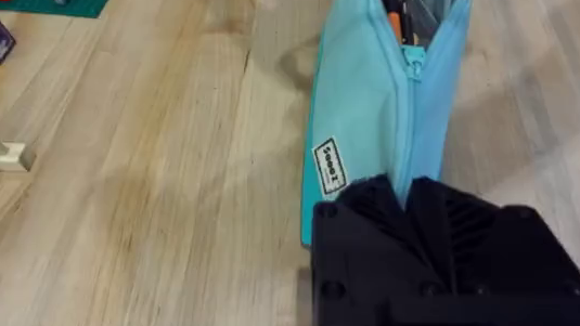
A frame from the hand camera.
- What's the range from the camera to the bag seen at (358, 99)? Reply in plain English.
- From the viewpoint of this photo, the bag seen at (358, 99) is 9 inches away.
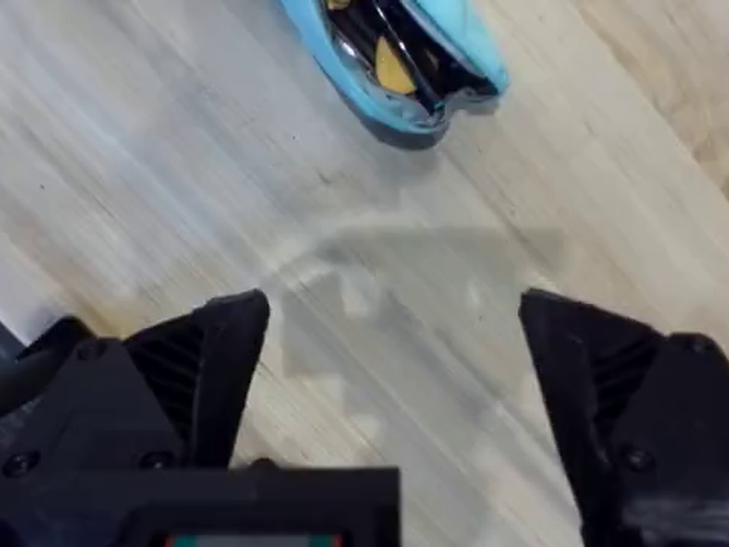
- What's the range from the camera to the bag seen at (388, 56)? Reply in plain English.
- From the viewpoint of this photo, the bag seen at (388, 56) is 14 inches away.
